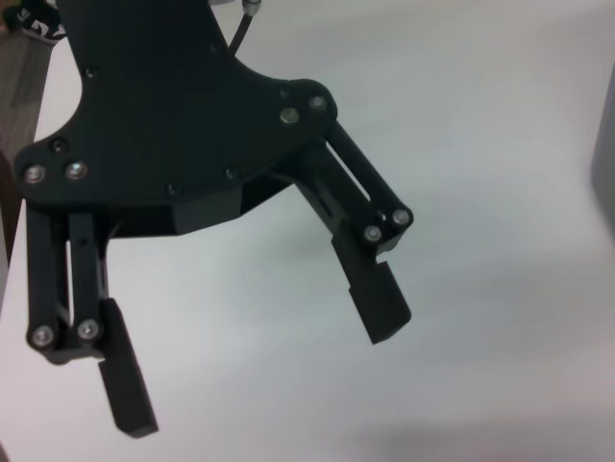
<question>Any idea how far point (x=451, y=70) is from point (x=302, y=304)? Answer in mm. Leave out the unit.</question>
<answer>226</answer>
<question>I need the actual distance from point (x=432, y=197) to point (x=296, y=420), not the on-screen one. Answer in mm. Leave out the unit.</question>
<answer>159</answer>
<question>Does point (x=406, y=26) lie beyond 200mm of the camera?</question>
<answer>Yes</answer>
<question>How far away does point (x=296, y=420) sit from the point where this was shot? Answer in mm. Leave out the unit.</question>
<answer>282</answer>
<question>Let me know the depth of point (x=302, y=304). Answer in mm. Leave out the unit.</question>
<answer>325</answer>
